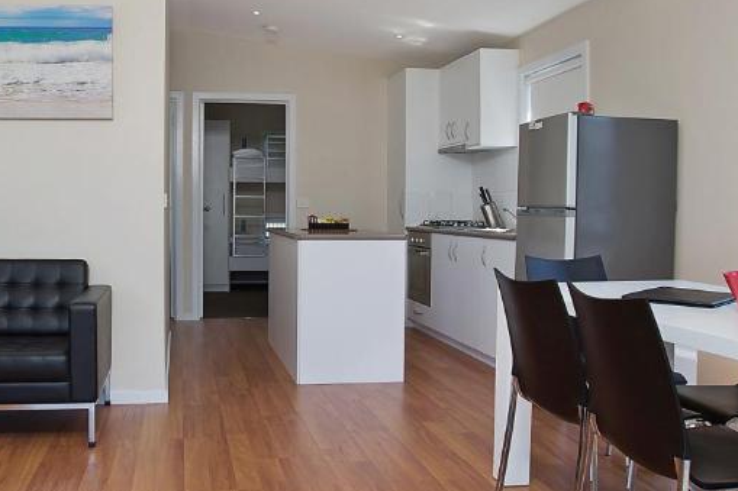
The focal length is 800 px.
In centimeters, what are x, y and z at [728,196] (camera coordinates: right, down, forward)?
(174, -25, 419)

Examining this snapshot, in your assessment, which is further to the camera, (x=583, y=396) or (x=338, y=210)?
(x=338, y=210)

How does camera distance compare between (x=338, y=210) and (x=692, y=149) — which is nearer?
(x=692, y=149)

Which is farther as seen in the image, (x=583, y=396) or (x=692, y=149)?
(x=692, y=149)

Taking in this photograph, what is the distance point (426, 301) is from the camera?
21.6 ft

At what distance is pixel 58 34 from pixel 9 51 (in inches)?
10.8

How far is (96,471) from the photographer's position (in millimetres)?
3107

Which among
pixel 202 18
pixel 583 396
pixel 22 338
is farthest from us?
pixel 202 18

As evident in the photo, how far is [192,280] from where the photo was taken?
7377 mm

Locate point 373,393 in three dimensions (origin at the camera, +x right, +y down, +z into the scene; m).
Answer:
(0.01, 0.83, 4.61)

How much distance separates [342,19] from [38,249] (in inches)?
129

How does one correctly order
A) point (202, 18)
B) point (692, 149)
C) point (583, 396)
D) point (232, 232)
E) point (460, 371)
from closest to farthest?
point (583, 396) < point (692, 149) < point (460, 371) < point (202, 18) < point (232, 232)

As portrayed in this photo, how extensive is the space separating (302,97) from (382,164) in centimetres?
100

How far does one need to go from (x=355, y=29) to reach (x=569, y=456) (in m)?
4.17

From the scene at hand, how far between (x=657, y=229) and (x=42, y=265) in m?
3.29

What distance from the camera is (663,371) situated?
6.27 feet

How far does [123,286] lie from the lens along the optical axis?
4183 mm

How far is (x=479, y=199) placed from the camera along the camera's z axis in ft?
22.9

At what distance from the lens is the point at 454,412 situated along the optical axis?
4.23 metres

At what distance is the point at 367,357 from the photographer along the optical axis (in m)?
4.89

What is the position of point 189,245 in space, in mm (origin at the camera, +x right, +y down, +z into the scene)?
(-1701, -3, 7342)

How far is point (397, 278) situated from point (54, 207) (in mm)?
2060

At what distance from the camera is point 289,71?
749 centimetres
